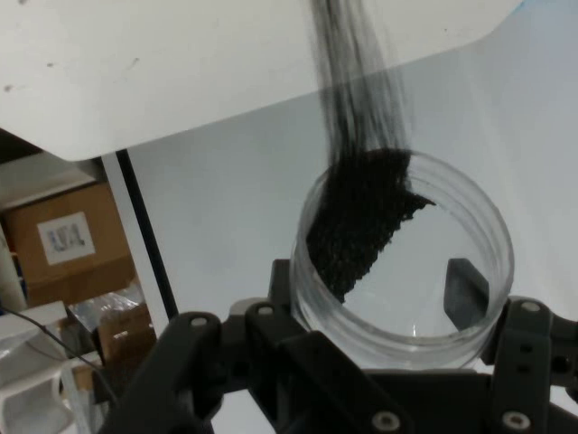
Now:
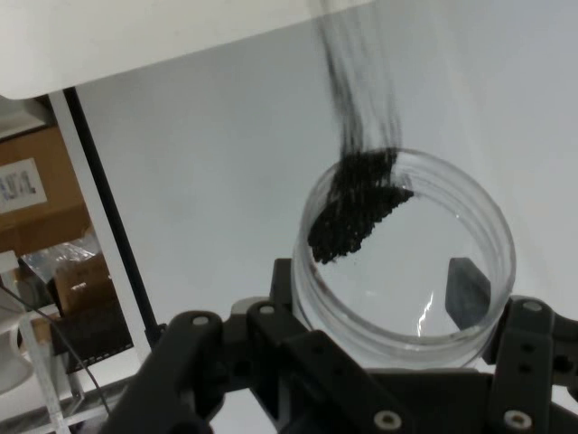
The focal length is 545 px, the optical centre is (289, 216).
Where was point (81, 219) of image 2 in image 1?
[127, 269]
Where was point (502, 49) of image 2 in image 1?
[536, 103]
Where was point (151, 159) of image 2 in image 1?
[194, 212]
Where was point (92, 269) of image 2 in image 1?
[135, 318]
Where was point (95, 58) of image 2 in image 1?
[147, 124]
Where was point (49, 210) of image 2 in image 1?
[97, 261]
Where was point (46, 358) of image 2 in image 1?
[85, 406]
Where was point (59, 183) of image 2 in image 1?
[106, 236]
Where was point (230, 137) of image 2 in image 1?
[269, 191]
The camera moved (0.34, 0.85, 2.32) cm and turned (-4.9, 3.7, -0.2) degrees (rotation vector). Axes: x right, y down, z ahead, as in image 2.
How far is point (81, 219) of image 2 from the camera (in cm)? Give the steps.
Match in image 1: (127, 269)
Lens distortion: small
With the camera's turn undone = (127, 269) rotated by (4.9, -3.7, 0.2) degrees = (89, 222)
Disparity in x = 89 - 81 = 8 px, too small to triangulate
Depth by eye ≈ 111.9 cm
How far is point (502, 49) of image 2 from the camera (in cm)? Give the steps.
Match in image 1: (536, 103)
Lens distortion: small
With the camera's turn undone = (536, 103) rotated by (4.9, -3.7, 0.2) degrees = (500, 58)
Disparity in y = 58 - 49 = 9 px, too small to triangulate
Depth by eye ≈ 97.1 cm
